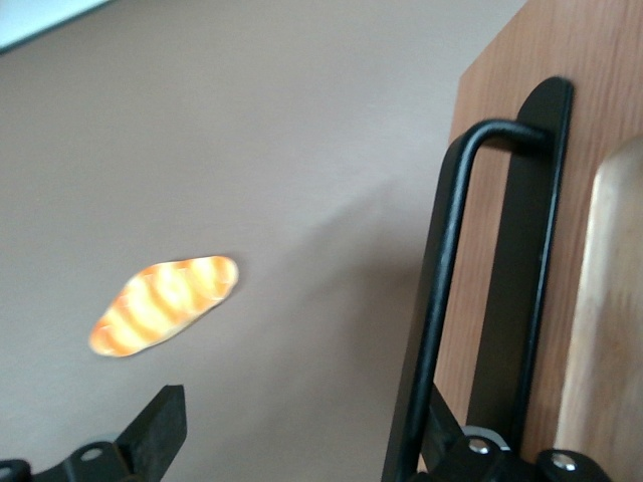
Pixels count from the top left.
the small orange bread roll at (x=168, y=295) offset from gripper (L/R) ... 0.123 m to the left
